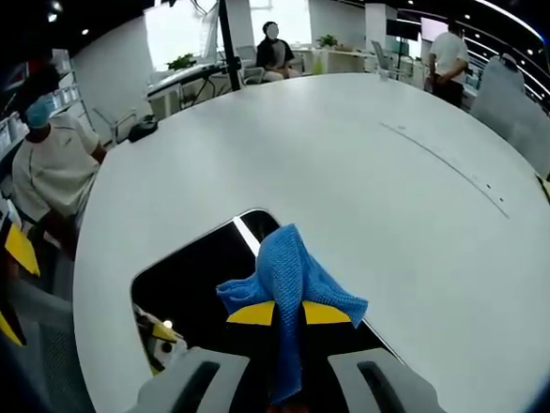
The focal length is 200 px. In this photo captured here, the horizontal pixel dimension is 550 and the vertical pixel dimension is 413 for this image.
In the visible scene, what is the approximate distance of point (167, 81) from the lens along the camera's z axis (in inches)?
19.94

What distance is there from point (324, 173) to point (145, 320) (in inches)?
9.51

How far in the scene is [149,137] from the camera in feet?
1.347

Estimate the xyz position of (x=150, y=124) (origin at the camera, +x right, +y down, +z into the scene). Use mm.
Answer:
(-337, -226, 427)

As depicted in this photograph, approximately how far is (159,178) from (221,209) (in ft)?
0.475

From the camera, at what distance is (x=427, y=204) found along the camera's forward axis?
17.8 centimetres

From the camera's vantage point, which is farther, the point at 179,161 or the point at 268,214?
the point at 179,161

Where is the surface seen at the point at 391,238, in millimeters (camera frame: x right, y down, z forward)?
(107, 29, 157)

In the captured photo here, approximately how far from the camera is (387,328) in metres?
0.107

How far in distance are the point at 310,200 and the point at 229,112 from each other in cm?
33.8

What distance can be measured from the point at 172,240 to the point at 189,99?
302.9 centimetres

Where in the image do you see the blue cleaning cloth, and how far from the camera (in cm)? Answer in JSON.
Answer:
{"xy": [290, 271], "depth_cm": 11.3}

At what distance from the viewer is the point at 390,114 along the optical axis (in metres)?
0.352

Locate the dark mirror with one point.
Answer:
[191, 284]

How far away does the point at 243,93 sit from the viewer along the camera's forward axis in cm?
53.3

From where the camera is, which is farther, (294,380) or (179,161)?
(179,161)

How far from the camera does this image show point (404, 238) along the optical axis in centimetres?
15.5

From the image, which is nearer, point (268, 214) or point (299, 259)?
point (299, 259)

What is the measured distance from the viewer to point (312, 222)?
0.181 meters
